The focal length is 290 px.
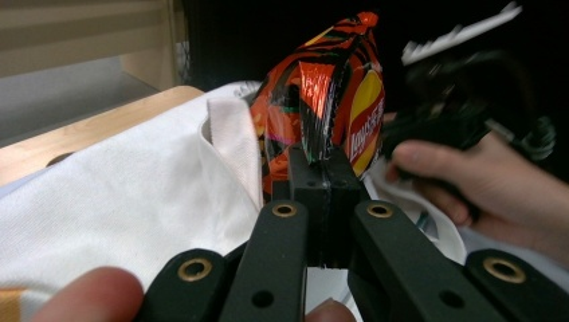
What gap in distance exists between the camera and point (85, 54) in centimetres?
133.3

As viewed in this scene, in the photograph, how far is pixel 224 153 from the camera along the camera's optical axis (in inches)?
7.42

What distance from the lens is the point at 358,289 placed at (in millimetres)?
76

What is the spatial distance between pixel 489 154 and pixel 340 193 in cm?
20.6

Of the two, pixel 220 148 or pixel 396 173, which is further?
pixel 396 173

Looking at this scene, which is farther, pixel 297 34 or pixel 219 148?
pixel 297 34

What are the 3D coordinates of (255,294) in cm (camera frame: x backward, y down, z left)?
(-5.2, 2.4, 0.5)

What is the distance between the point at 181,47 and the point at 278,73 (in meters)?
1.737

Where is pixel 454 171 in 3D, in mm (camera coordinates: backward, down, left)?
(-231, 8, -136)

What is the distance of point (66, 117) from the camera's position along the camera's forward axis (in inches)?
61.00

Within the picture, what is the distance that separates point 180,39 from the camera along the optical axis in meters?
1.634

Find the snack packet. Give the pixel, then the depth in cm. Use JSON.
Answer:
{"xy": [322, 101], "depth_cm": 11.2}

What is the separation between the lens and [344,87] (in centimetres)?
12.4

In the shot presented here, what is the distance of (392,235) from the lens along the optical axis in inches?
2.67

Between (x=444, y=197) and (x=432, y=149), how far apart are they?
5.5cm

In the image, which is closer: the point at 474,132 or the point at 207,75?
the point at 474,132

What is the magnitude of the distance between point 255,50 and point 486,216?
1163 millimetres

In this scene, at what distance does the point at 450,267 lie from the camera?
57 mm
